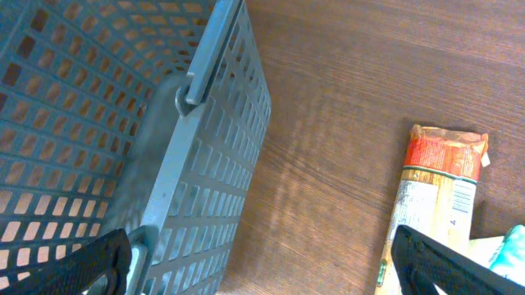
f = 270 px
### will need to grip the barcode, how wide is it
2.6 cm

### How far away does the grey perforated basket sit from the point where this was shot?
44.4 cm

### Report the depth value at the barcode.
32.7 cm

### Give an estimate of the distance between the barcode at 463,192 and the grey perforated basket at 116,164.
51.0 cm

